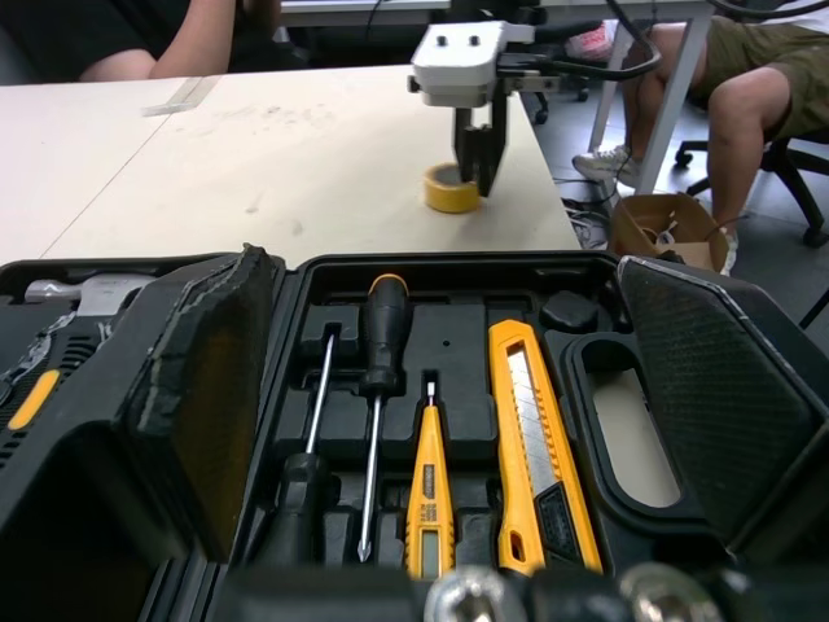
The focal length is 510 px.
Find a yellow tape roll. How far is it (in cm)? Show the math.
Location: (450, 195)
Endpoints: (426, 190), (476, 186)
Span in the image = √((476 − 426)² + (190 − 186)²) = 50 px
Actual span ≈ 4.1 cm
Distance from the camera = focal length × actual span / span in the image = 510 × 4.1 / 50 = 41.8 cm
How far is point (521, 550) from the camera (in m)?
0.185
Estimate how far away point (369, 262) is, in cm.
30.7
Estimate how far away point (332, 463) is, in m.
0.225
